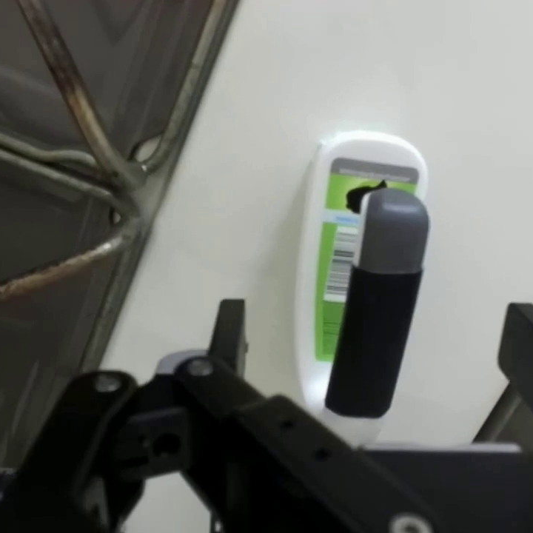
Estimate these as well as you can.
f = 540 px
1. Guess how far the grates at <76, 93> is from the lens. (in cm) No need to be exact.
Its depth is about 16 cm.
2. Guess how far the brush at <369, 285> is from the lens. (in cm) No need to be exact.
Its depth is about 15 cm.
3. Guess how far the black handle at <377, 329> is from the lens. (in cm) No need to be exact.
Its depth is about 15 cm.
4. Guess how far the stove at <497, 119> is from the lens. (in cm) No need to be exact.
Its depth is about 20 cm.
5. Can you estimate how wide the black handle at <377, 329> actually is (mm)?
About 19 mm.
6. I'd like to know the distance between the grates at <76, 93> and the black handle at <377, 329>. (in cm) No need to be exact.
approx 11 cm
